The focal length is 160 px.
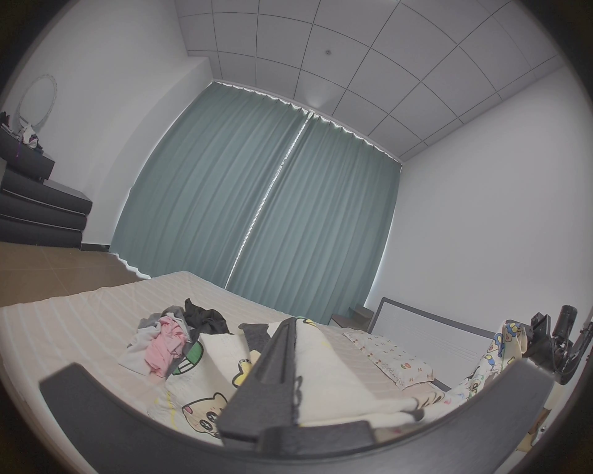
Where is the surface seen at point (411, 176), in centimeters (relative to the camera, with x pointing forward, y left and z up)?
(186.2, -162.9, 85.0)

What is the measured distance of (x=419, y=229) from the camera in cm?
146.0

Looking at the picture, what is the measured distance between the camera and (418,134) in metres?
1.519

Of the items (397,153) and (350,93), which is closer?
(350,93)

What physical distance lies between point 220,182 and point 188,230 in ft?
2.073

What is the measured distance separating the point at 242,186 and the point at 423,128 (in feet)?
7.640

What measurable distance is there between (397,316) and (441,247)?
2.502ft

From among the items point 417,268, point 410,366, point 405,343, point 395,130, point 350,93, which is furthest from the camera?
point 395,130

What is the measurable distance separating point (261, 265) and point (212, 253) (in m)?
0.540

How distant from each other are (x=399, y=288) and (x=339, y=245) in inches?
32.44

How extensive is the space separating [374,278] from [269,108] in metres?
2.702

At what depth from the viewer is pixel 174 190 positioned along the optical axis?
60.82 inches

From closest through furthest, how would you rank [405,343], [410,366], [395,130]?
[410,366], [405,343], [395,130]

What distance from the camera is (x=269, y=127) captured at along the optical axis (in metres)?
1.805

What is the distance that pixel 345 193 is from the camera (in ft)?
6.276

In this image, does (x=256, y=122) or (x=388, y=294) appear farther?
(x=256, y=122)

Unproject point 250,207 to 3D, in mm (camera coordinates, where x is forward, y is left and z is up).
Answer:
(1683, 490, 316)

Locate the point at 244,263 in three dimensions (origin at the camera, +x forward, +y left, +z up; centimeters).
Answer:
(163.0, 53.5, -27.4)

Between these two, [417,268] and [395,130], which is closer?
[417,268]

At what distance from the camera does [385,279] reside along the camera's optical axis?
1.693 metres

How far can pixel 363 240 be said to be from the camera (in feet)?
6.275

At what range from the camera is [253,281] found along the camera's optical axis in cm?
162.9

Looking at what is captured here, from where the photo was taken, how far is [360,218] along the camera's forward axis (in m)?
1.926
